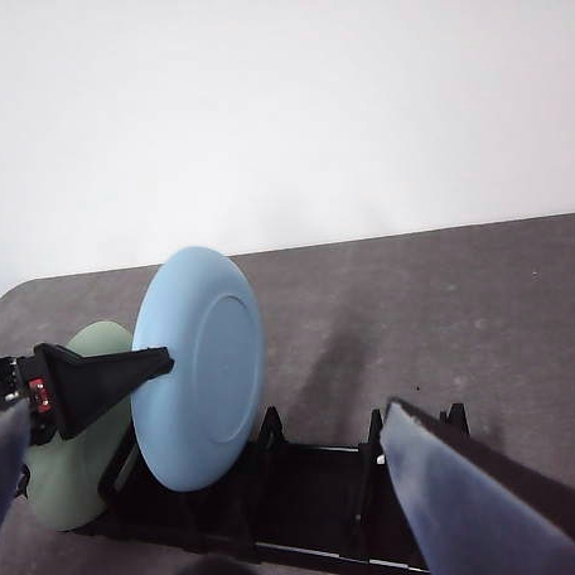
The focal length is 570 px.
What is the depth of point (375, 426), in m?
0.468
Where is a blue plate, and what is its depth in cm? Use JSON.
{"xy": [193, 412], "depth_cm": 40.1}
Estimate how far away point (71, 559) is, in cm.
56.4
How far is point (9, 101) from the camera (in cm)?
88.8
